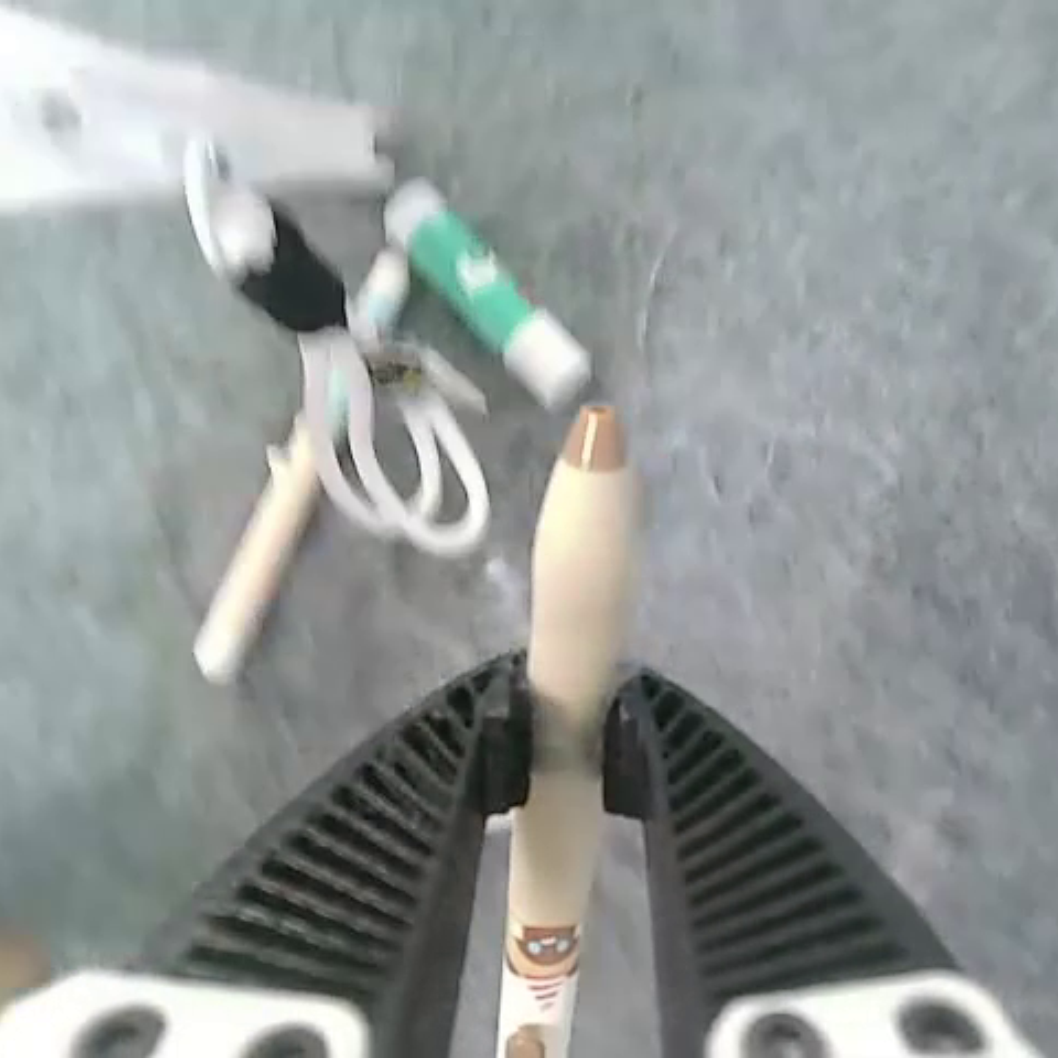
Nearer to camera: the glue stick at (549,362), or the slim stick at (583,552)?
The slim stick.
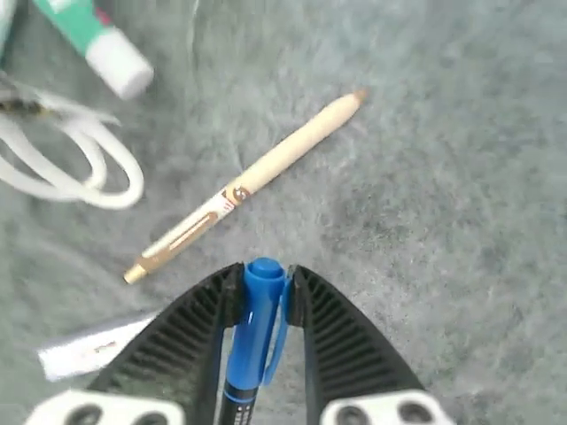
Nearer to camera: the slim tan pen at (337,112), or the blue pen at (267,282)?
The blue pen.
